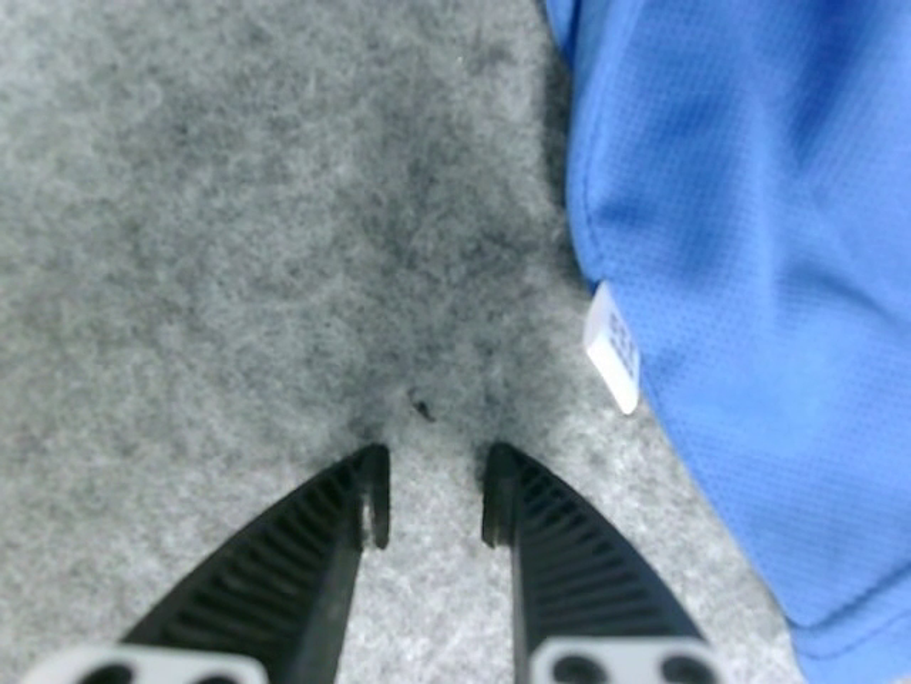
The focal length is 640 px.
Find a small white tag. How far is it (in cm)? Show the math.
Location: (612, 346)
Opposite edges: (590, 305), (637, 405)
Size in pixels = √((637 − 590)² + (405 − 305)²) = 110 px
True size ≈ 1.9 cm
Depth = focal length × true size ÷ size in pixels = 640 × 1.9 ÷ 110 = 11.1 cm
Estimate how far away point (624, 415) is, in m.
0.120
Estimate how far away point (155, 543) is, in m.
0.119
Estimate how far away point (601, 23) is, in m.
0.105
